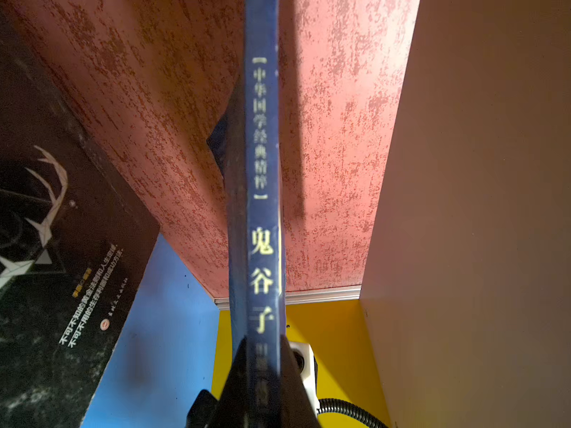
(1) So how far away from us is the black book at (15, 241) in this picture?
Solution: Somewhere near 4.0 inches.
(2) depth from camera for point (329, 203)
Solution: Its depth is about 18.9 inches.
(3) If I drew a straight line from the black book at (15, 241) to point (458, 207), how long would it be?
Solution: It comes to 8.8 inches.
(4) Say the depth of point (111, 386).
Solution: It's roughly 7.3 inches from the lens.
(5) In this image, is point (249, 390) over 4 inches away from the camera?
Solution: Nope.
